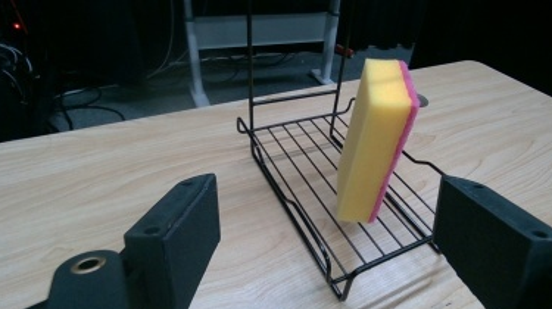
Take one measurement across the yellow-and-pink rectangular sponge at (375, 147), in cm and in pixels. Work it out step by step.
True size: about 12.4 cm
Opposite edges: (356, 221), (398, 60)
Apparent size = sqrt((398 - 356)^2 + (221 - 60)^2) = 166 px
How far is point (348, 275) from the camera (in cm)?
22.0
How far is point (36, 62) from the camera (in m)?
1.354
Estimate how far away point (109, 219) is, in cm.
28.0
